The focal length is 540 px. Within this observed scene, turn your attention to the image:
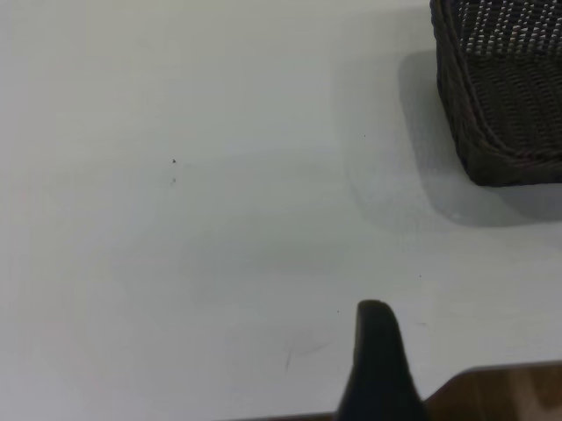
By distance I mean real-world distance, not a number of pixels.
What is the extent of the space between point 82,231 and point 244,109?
0.622ft

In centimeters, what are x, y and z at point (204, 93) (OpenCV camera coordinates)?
(-8.3, -12.4, 53.9)

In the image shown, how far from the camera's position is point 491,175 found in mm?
450

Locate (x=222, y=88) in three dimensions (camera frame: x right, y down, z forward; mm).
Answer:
(-65, -130, 542)

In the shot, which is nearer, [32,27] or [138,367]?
[138,367]

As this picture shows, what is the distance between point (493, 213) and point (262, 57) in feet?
0.91

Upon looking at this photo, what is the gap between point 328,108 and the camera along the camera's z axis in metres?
0.53

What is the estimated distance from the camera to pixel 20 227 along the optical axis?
18.58 inches

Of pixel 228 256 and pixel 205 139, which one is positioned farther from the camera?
pixel 205 139

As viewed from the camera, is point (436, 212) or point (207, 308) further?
point (436, 212)

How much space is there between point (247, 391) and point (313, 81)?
1.014ft

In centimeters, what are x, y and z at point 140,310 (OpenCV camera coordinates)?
(-11.8, 7.5, 43.5)

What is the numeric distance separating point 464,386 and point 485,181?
176 millimetres

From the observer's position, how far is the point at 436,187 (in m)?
0.48

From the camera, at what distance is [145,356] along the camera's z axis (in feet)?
1.37

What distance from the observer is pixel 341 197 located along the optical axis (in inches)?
18.96

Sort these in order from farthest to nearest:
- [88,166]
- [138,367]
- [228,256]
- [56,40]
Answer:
[56,40], [88,166], [228,256], [138,367]

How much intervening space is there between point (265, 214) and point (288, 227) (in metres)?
0.02

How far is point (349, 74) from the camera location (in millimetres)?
549

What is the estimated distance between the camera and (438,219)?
18.50 inches

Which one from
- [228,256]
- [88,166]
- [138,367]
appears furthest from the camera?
[88,166]

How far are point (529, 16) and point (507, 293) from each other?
25.7 centimetres

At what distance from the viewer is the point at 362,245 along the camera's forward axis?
45.9cm
